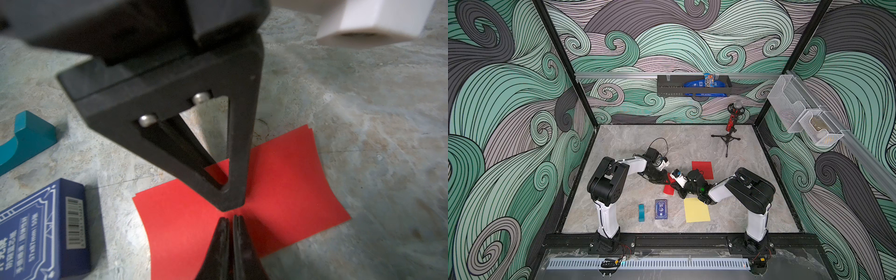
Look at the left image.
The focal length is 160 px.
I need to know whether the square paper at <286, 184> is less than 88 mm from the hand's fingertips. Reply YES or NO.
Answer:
YES.
